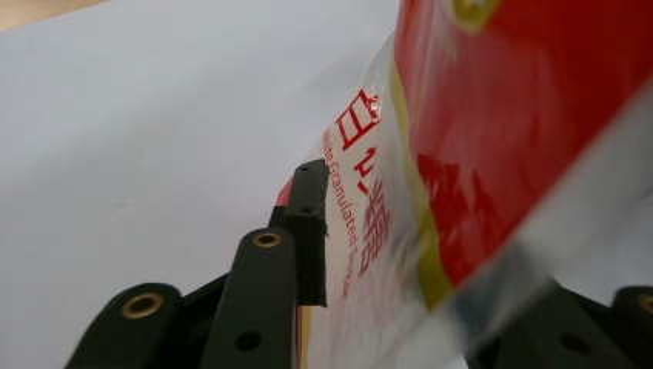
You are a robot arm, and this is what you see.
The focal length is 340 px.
Looking at the spot at (120, 125) and the spot at (17, 279), what sits nearer the lens is the spot at (17, 279).
Looking at the spot at (165, 279) and the spot at (213, 303), what sits nearer the lens is the spot at (213, 303).
Looking at the spot at (71, 146) and the spot at (13, 219), what sits nearer the lens is the spot at (13, 219).
As the crow flies, the spot at (154, 229) to the spot at (120, 125) is eight centimetres.
In this image, the depth of the spot at (154, 229) is roughly nineteen centimetres.
Measured point to point, the spot at (165, 279) and the spot at (71, 146) are ten centimetres apart.
The real-world distance between the spot at (213, 303) and the spot at (17, 279) is approximately fifteen centimetres.
